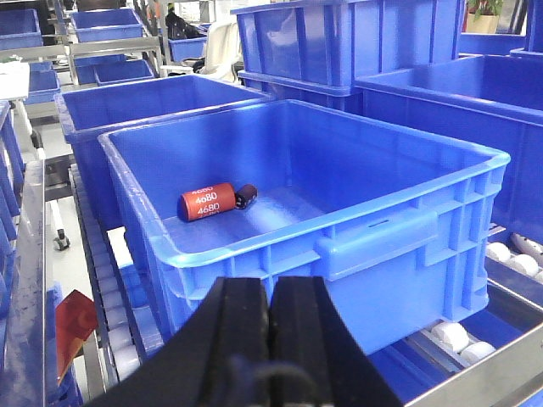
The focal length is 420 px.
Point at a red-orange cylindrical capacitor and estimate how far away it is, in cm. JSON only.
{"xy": [214, 199], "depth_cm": 65.7}
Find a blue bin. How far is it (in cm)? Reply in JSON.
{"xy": [376, 207], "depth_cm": 31.2}
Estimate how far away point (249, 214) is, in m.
0.654
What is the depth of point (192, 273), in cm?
27.4
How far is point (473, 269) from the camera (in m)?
0.399
